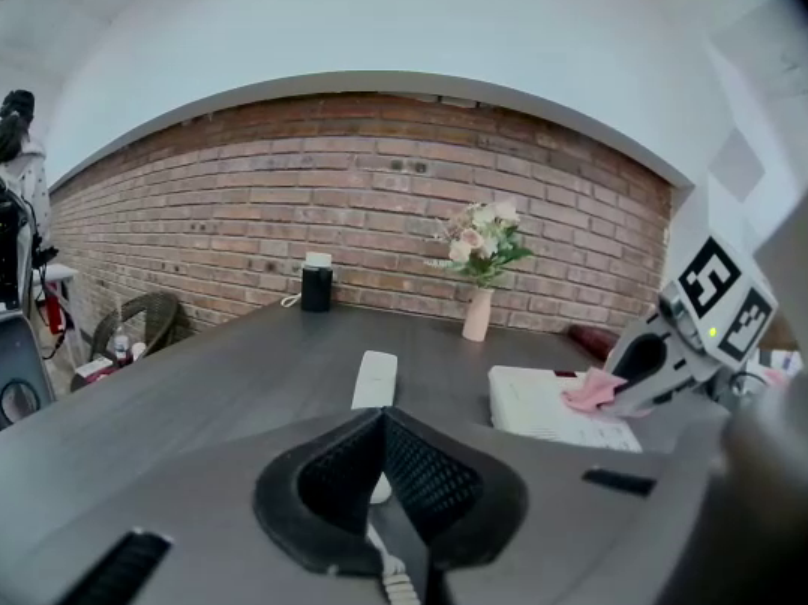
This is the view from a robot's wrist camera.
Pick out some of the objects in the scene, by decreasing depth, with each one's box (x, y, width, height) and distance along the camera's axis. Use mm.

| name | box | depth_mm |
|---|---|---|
| black cylindrical container | [300, 265, 33, 46] | 574 |
| pink vase | [462, 288, 31, 53] | 522 |
| flower bouquet | [438, 202, 96, 139] | 412 |
| white power strip | [352, 350, 45, 153] | 259 |
| white book | [489, 367, 153, 85] | 199 |

